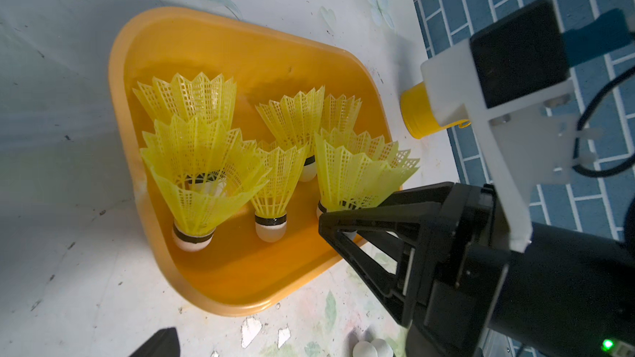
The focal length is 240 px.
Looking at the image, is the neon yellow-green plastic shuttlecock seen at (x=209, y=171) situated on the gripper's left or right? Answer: left
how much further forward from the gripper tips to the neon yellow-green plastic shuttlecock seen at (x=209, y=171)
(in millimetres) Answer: 90
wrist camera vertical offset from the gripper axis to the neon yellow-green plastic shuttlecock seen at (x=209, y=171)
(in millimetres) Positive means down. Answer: -25
